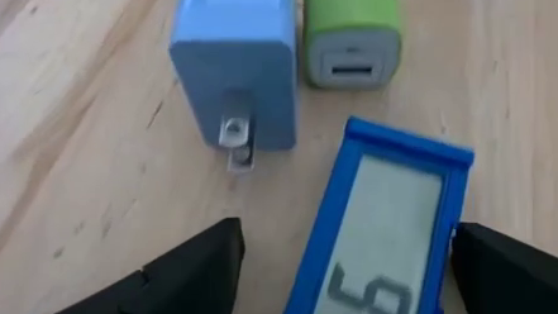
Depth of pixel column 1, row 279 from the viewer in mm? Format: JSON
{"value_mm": 104}

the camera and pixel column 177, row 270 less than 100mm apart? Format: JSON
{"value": true}

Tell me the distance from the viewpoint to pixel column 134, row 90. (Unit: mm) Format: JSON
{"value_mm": 125}

